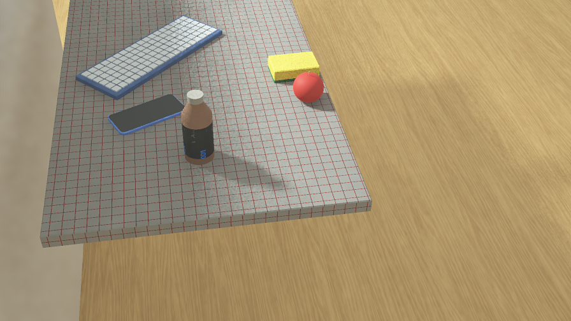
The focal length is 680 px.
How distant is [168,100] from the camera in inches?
57.43

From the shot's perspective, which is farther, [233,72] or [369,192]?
[369,192]

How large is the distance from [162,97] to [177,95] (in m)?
0.037

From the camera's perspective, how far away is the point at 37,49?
189.4 cm

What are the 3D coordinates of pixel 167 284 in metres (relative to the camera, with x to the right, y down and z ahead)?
(-0.393, 0.412, 2.254)

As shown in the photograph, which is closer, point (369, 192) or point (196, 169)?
point (196, 169)

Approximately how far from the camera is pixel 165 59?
5.146ft

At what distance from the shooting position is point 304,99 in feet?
4.773

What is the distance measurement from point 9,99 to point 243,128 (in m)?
0.547

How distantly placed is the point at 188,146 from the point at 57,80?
3.484ft

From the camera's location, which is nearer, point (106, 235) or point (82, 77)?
point (106, 235)

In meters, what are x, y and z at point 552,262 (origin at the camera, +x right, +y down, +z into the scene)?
(0.932, 0.357, 2.369)

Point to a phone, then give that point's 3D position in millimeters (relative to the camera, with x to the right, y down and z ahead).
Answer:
[146, 114], at (-292, -97, 1420)

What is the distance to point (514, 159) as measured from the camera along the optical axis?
2796 mm

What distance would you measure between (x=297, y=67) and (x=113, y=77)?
41.2 centimetres

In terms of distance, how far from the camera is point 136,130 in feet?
4.545

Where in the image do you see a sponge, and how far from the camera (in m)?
[292,65], 1.534 m

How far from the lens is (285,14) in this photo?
5.844 feet

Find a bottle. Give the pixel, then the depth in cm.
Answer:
(197, 129), 125.7 cm

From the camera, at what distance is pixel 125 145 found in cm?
135.3

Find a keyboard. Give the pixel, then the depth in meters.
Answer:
(148, 57), 1.575 meters
